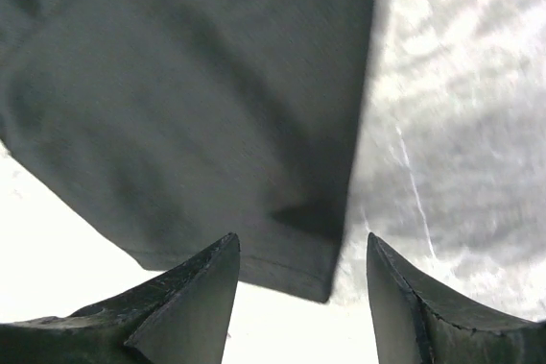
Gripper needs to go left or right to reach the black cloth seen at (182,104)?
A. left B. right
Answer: A.
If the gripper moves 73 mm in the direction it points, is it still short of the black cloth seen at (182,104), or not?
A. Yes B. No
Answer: B.
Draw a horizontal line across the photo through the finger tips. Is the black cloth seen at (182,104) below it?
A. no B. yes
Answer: A.
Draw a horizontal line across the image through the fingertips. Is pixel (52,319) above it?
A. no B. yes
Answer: A.
